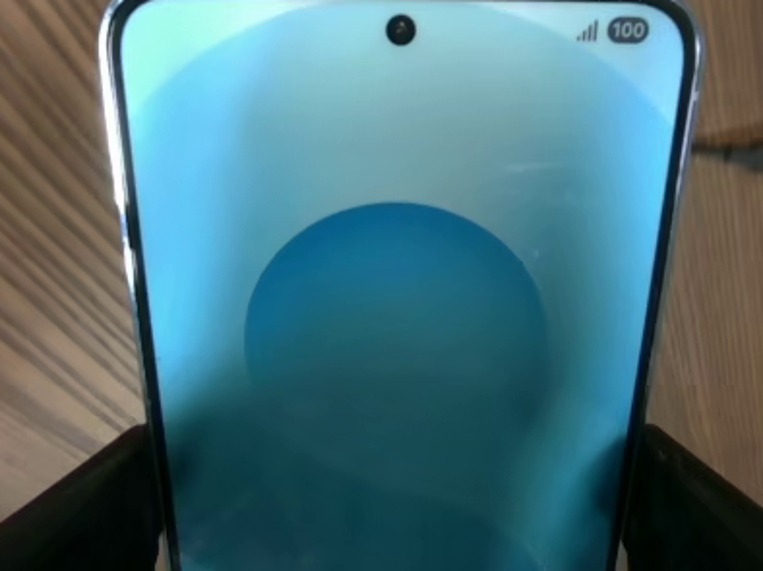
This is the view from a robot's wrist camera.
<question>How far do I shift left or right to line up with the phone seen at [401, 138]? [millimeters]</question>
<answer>1 mm to the right</answer>
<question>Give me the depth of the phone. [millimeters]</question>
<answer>75 mm</answer>
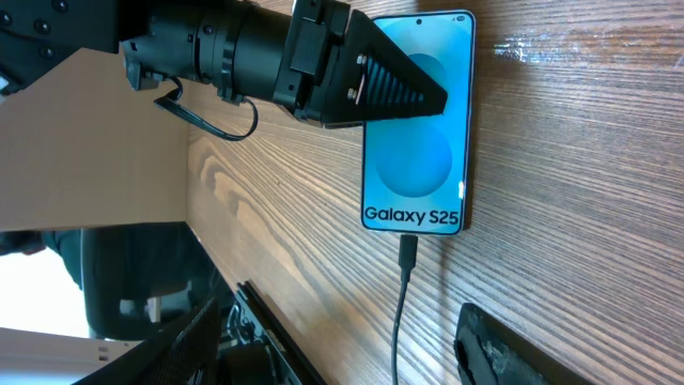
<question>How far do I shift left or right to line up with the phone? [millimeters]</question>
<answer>50 mm to the right</answer>
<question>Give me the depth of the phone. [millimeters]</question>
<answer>235 mm</answer>
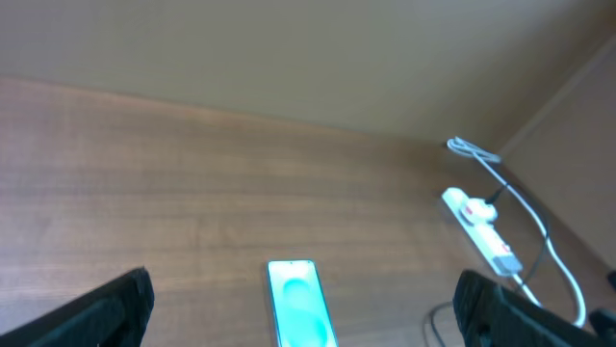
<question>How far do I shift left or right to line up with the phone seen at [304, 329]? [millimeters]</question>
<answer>4 mm to the left</answer>
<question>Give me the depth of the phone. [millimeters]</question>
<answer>362 mm</answer>
